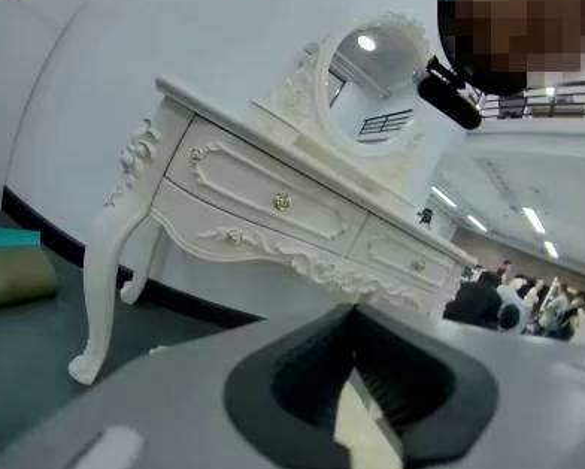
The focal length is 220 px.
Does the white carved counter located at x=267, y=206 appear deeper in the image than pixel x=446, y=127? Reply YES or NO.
NO
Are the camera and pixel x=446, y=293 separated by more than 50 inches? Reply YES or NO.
NO
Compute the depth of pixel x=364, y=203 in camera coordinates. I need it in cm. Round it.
44 centimeters
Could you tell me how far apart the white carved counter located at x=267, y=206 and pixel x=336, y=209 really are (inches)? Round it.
6 inches
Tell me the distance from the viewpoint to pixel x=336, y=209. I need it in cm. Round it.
45 centimeters
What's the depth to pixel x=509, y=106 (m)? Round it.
1.97 meters
